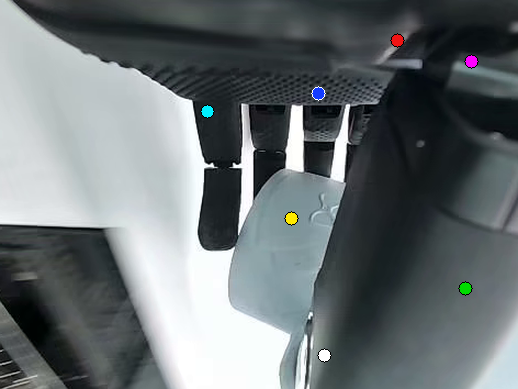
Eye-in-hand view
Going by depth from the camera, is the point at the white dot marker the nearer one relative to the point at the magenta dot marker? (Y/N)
N

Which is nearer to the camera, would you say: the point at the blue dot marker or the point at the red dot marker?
The point at the red dot marker

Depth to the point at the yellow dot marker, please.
0.123 metres

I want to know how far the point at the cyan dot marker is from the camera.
0.119 metres

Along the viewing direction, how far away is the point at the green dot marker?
0.044 metres

